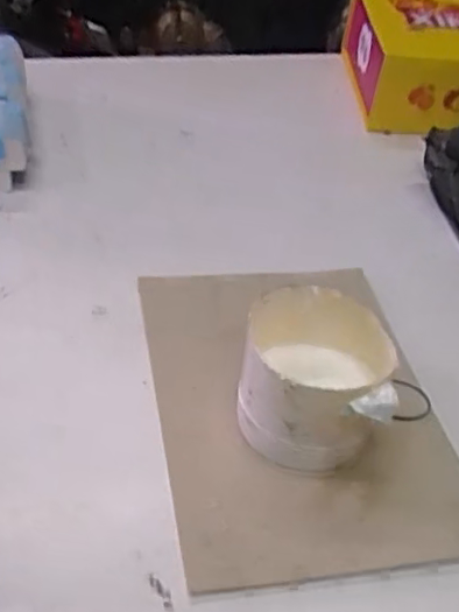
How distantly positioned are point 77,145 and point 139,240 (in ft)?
0.673

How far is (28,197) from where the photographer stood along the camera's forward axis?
713 mm

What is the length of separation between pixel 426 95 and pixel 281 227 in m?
0.291

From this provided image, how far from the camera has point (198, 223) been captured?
0.698m

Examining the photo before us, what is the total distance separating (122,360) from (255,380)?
0.154 m

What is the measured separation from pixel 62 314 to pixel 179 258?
125 millimetres

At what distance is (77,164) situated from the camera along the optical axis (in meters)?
0.787

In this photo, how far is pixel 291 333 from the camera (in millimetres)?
493

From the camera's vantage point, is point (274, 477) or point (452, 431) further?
point (452, 431)

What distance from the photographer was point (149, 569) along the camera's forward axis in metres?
0.382

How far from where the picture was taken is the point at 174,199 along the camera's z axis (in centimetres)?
73.9

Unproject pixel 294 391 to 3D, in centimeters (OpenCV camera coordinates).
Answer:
(4.0, 5.4, 40.8)

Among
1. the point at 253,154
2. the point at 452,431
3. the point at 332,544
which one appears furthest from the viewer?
the point at 253,154

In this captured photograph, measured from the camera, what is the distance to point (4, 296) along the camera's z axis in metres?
0.584

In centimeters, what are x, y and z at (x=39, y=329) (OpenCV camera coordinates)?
(-16.2, 2.2, 56.4)

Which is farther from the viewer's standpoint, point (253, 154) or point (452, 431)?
point (253, 154)

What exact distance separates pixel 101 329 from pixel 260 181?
29.0 cm

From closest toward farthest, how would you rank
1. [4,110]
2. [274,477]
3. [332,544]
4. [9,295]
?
1. [332,544]
2. [274,477]
3. [9,295]
4. [4,110]

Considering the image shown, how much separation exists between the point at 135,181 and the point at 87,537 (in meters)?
0.462

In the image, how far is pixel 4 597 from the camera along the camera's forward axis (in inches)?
14.22

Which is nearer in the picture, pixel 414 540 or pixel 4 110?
pixel 414 540

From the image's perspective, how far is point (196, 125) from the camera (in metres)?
0.862

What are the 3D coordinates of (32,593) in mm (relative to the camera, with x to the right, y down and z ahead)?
(-119, 171, 365)
